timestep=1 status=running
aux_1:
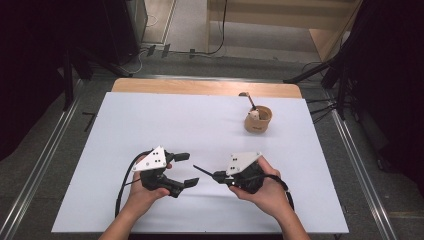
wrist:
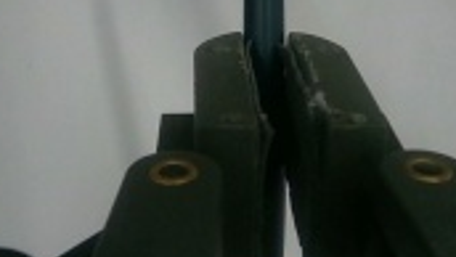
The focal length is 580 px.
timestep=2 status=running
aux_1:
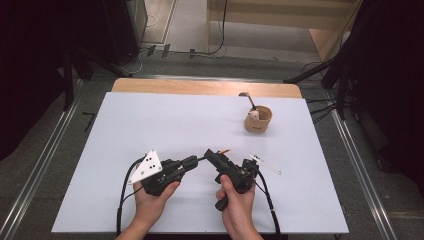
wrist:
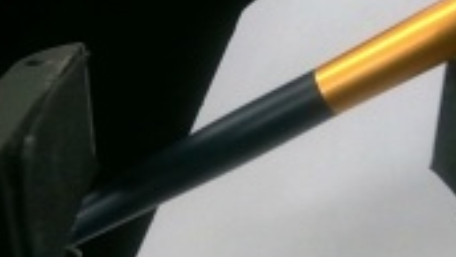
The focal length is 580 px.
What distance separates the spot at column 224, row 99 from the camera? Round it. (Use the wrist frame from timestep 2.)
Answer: 52 centimetres
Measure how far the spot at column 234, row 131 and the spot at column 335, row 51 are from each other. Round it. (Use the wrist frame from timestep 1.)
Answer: 3 centimetres
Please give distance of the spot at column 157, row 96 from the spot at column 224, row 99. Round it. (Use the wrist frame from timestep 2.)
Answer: 79 centimetres
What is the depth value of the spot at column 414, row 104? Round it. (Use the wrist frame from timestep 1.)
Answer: 20 centimetres
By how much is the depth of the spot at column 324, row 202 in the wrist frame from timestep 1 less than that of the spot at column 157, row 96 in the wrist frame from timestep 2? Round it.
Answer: 121 centimetres
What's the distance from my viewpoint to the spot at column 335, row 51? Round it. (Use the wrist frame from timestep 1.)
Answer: 11 centimetres
